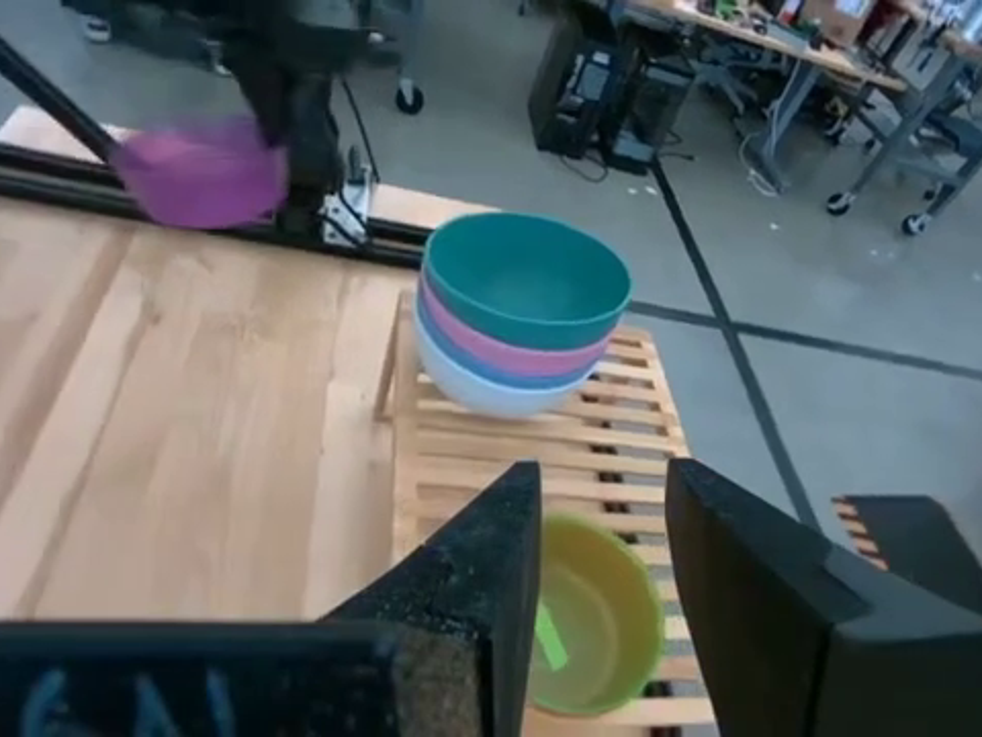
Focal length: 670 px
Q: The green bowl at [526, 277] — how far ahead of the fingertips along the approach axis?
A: 16.9 inches
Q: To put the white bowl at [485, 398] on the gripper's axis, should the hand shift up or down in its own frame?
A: down
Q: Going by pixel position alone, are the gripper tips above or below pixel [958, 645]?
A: above
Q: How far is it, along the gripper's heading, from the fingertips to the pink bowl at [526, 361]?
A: 12.4 inches
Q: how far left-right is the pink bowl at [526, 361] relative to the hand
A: left by 0.7 inches
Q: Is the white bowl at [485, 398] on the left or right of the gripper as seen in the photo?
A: left
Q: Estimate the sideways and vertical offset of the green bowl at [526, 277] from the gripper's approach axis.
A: left by 0.7 inches, down by 2.4 inches
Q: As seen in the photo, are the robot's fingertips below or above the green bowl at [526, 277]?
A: below
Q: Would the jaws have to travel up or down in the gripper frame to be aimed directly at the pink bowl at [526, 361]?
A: down
